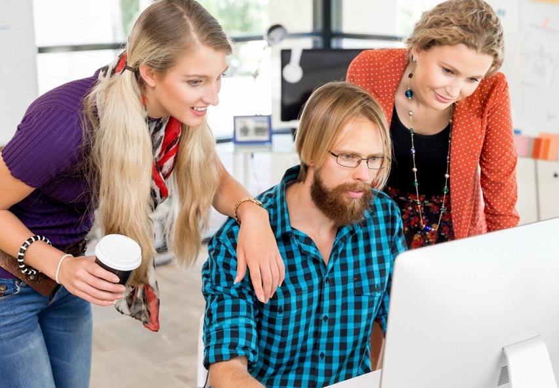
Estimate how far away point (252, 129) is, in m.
3.85
